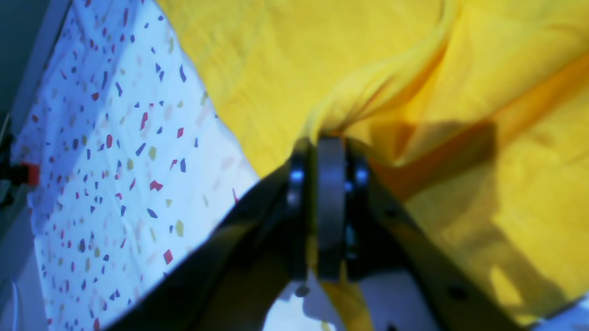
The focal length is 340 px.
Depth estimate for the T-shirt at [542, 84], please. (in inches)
That's 4.1 in.
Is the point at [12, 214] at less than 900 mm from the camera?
Yes
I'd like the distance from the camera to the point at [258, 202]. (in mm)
About 94 mm from the camera.
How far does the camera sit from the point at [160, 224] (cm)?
Its depth is about 25.9 cm.
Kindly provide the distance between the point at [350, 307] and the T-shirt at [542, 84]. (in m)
Around 0.113 m, point to point.
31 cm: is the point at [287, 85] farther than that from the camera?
No
